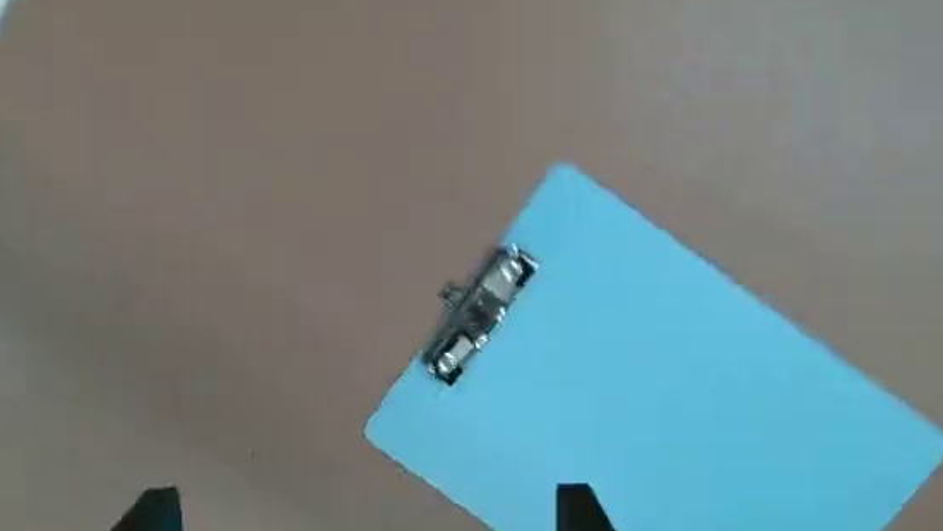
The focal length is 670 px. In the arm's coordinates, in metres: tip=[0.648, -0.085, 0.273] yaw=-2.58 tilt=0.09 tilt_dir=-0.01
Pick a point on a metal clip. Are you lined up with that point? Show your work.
Metal clip: at (480, 304)
Where the gripper would land: (429, 317)
Offset right in the picture ≈ 0.031 m
Offset up in the picture ≈ 0.009 m
Picture right, in the arm's axes = (cos(yaw), sin(yaw)) = (cos(-2.58), sin(-2.58)) = (-0.846, -0.533)
Picture up, in the arm's axes = (-sin(yaw), cos(yaw)) = (0.533, -0.846)
Move = offset right × picture right + offset up × picture up = 0.031 × (-0.846, -0.533) + 0.009 × (0.533, -0.846) = (-0.021, -0.024) m
New position = tip + move = (0.648, -0.085) + (-0.021, -0.024) = (0.627, -0.109) m
Length of the move = √((-0.021)² + (-0.024)²) = 0.032 m
Lined up (within 0.02 m)? 0.032 ≥ 0.02, so no
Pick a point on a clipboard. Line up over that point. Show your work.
Clipboard: at (748, 461)
Where the gripper would land: (429, 317)
Offset right in the picture ≈ 0.198 m
Offset up in the picture ≈ -0.090 m
Picture right, in the arm's axes = (cos(yaw), sin(yaw)) = (cos(-2.58), sin(-2.58)) = (-0.846, -0.533)
Picture up, in the arm's axes = (-sin(yaw), cos(yaw)) = (0.533, -0.846)
Move = offset right × picture right + offset up × picture up = 0.198 × (-0.846, -0.533) + (-0.090) × (0.533, -0.846) = (-0.215, -0.029) m
New position = tip + move = (0.648, -0.085) + (-0.215, -0.029) = (0.433, -0.114) m
Length of the move = √((-0.215)² + (-0.029)²) = 0.217 m
Lined up before the move (within 0.02 m)? 0.217 ≥ 0.02, so no
